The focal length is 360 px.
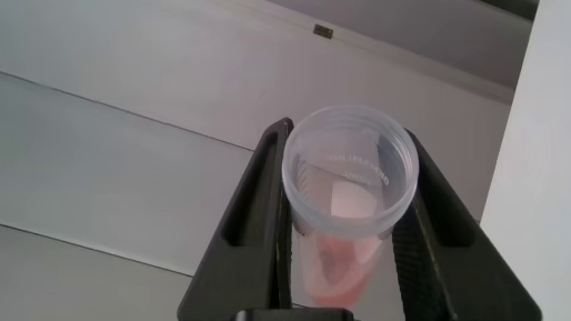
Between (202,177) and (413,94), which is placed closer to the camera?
(413,94)

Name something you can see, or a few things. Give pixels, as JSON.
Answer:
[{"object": "clear tube", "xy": [344, 189]}]

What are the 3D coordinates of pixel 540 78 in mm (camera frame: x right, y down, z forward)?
(227, -73, 305)

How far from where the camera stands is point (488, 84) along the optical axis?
0.824m

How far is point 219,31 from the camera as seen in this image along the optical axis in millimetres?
810

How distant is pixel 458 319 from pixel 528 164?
0.943 ft

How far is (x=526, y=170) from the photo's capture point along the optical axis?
29.2 cm

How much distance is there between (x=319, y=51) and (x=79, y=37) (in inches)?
22.56

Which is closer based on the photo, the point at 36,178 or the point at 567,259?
the point at 567,259

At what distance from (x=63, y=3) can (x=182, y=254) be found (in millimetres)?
681

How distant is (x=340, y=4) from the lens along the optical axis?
3.124 ft

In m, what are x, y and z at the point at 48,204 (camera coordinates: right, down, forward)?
(-0.631, 0.117, 0.987)

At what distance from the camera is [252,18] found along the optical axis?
78.6cm

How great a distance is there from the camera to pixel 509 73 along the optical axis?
3.292 ft

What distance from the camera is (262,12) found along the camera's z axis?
78.4 centimetres

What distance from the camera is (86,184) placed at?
3.261 feet

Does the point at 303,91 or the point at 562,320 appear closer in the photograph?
the point at 562,320

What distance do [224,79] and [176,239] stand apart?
1.516 ft
